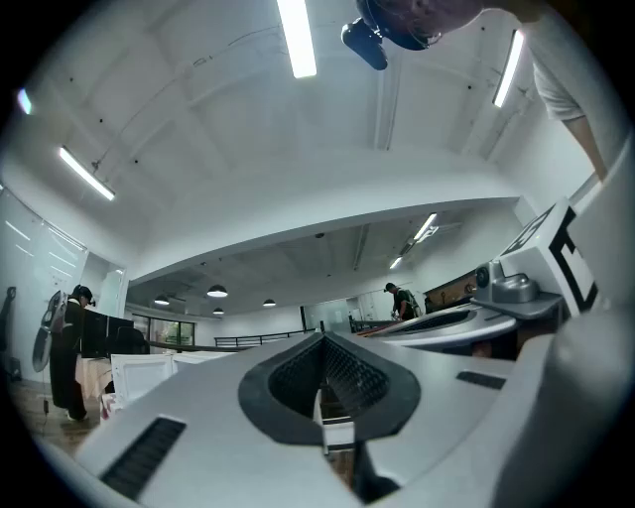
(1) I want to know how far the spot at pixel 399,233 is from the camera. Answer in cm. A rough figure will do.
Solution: 448
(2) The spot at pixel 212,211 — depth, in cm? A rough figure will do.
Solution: 201
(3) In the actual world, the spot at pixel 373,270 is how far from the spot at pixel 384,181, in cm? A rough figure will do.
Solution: 500
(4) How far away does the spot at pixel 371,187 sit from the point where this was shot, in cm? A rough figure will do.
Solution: 171
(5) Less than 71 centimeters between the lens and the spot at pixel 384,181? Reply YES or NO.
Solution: NO
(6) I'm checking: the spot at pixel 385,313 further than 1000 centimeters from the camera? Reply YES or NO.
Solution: NO
